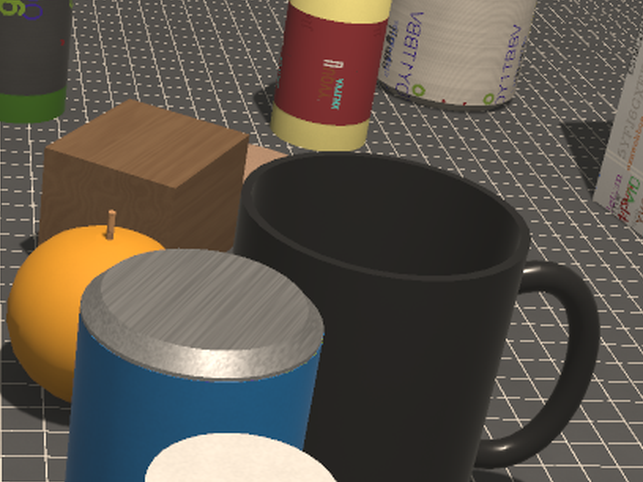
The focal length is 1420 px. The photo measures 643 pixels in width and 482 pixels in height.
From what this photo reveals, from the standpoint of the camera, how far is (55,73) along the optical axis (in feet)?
2.360

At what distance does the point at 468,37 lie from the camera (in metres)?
0.811

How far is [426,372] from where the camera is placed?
394 millimetres

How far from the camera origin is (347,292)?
381 millimetres

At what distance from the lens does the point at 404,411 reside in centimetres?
39.8

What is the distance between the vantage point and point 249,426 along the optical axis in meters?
0.294

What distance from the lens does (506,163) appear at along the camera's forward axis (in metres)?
0.775
